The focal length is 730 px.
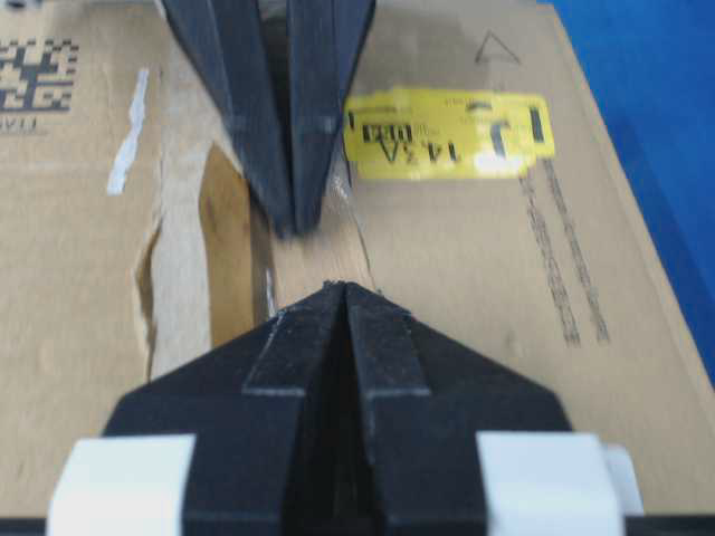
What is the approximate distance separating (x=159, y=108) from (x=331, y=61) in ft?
0.23

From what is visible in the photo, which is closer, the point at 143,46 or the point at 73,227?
the point at 73,227

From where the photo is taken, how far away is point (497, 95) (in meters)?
0.21

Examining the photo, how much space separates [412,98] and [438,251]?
0.164 ft

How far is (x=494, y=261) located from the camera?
0.597ft

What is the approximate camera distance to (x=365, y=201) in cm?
18.3

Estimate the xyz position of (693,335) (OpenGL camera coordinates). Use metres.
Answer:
(0.141, -0.024, -0.302)

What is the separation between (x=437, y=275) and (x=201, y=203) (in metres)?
0.06

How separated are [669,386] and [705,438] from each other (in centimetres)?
1.4

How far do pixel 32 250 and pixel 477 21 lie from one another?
14.9cm

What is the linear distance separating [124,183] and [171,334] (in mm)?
46

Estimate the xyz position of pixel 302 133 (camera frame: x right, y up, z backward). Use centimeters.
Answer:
(-1.1, 3.0, -15.2)

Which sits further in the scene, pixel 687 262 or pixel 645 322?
pixel 687 262

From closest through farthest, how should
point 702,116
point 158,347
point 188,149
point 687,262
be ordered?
point 158,347
point 188,149
point 687,262
point 702,116

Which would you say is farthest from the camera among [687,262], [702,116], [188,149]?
[702,116]

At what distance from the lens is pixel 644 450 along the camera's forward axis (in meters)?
0.16

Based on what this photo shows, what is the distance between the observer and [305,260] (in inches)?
6.80

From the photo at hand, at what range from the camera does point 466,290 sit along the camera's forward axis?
0.18m

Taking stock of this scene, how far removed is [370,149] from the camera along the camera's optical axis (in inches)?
7.53

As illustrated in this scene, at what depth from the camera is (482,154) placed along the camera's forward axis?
0.20 m

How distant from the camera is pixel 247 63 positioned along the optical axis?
149mm

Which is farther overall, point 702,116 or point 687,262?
point 702,116

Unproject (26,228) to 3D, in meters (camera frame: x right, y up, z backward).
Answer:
(-0.082, 0.012, -0.182)
